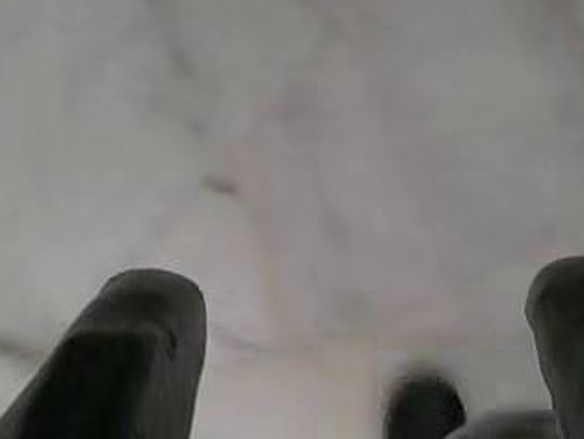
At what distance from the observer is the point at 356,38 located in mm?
679

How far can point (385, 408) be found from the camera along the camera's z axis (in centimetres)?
62.7

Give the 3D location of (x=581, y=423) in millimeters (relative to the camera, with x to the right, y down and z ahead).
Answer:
(34, 24, 86)

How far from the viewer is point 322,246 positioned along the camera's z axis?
65.7cm

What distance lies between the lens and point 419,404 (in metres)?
0.62

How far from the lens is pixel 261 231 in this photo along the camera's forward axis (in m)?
0.67

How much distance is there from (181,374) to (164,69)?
0.68 m

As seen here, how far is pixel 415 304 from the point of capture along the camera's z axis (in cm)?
63.7

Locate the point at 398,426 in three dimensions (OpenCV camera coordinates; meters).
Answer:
(0.089, 0.172, 0.614)

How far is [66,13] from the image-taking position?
2.658 feet

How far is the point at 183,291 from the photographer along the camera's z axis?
0.10 metres

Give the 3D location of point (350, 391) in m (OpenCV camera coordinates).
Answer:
(0.050, 0.147, 0.639)

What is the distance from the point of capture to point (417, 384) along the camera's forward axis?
62.4 cm
